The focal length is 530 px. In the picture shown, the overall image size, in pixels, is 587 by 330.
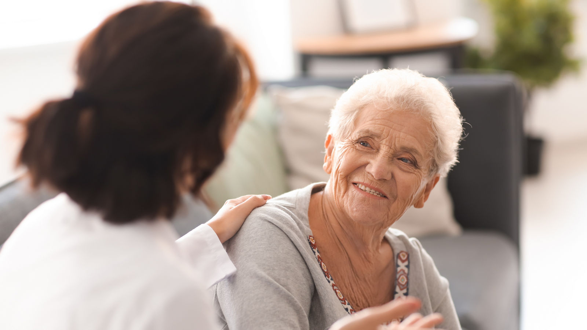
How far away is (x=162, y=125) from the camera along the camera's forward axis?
705 millimetres

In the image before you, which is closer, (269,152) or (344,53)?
(269,152)

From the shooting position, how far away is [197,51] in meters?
0.73

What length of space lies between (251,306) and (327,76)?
2.80m

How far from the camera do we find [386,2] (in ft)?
13.8

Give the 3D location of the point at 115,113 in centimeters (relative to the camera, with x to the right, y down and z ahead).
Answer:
(-23, -7, 69)

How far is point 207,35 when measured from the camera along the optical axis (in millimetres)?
742

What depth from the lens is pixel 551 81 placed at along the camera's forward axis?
169 inches

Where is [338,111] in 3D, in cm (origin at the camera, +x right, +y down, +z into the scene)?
(11, -13, 131)

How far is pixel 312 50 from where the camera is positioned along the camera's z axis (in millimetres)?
3592

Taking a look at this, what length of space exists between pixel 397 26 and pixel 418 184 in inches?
128

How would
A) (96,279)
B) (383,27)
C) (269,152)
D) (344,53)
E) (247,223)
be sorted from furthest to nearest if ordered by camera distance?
(383,27) > (344,53) > (269,152) > (247,223) > (96,279)

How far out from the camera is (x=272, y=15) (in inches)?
147

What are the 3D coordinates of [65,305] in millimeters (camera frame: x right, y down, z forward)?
(-296, 183, 689)

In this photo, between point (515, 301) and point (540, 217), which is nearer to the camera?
point (515, 301)

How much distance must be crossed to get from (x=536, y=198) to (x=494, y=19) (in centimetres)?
152

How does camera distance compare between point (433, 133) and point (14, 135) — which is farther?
point (433, 133)

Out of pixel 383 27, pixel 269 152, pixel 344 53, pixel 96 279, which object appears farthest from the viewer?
pixel 383 27

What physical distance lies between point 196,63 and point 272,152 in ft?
5.02

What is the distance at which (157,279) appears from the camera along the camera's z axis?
0.69 meters

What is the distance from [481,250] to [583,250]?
1.56 metres

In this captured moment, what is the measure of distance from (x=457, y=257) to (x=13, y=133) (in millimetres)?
1807

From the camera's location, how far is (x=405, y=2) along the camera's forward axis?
4312 mm
